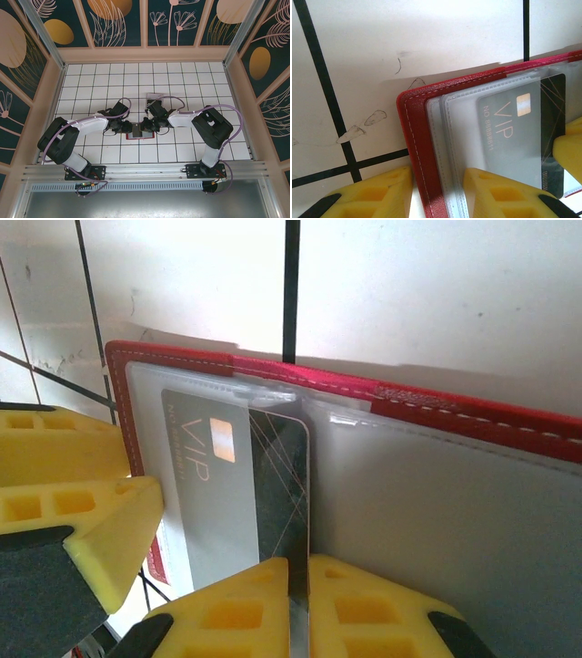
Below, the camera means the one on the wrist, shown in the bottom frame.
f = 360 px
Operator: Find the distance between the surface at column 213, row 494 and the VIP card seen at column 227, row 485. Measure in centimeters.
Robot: 0.8 cm
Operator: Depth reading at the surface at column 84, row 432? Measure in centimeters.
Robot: 13.4 cm
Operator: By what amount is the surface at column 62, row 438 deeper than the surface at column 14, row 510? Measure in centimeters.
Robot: 3.3 cm
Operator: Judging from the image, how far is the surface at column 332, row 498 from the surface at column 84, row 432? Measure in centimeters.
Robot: 10.2 cm
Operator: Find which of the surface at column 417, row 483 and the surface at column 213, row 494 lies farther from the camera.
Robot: The surface at column 213, row 494
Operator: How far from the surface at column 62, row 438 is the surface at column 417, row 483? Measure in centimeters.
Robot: 12.4 cm
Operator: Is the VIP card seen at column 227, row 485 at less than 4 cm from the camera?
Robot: Nope
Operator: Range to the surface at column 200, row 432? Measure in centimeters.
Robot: 10.0 cm
